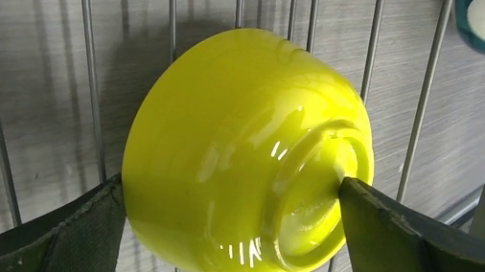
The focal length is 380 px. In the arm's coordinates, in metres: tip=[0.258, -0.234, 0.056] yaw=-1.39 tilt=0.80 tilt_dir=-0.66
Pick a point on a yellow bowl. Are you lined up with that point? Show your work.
Yellow bowl: pixel (248, 134)
Going straight down, the gripper lands at: (237, 182)
Error right in the image ≈ -0.013 m (measured in the arm's xy plane; from this camera angle, the point appears right of the landing spot)
Error up in the image ≈ 0.031 m
Image right, in the arm's axes = (cos(yaw), sin(yaw)) = (cos(-1.39), sin(-1.39)) = (0.180, -0.984)
Image up, in the arm's axes = (-sin(yaw), cos(yaw)) = (0.984, 0.180)
Move = error right × image right + error up × image up = -0.013 × (0.180, -0.984) + 0.031 × (0.984, 0.180) = (0.028, 0.018) m
Goal = tip + move = (0.258, -0.234) + (0.028, 0.018) = (0.286, -0.216) m
Distance to move = √(0.028² + 0.018²) = 0.033 m
Lined up (within 0.02 m)? 0.033 ≥ 0.02, so no
